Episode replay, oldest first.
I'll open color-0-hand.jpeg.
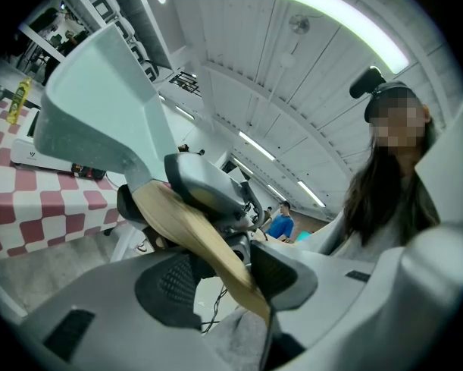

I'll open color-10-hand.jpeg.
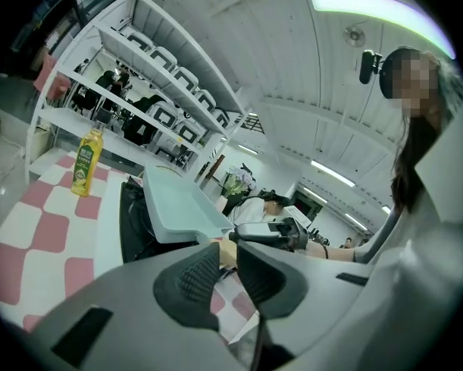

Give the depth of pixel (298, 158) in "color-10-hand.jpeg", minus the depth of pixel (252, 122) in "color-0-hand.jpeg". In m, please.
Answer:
0.57 m
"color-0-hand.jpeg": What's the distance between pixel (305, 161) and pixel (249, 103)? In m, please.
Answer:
1.94 m
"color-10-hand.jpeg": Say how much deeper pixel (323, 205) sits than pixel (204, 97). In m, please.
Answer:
3.16 m
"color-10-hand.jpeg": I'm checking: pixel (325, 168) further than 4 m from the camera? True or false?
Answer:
False
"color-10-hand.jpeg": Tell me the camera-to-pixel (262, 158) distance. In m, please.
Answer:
4.93 m
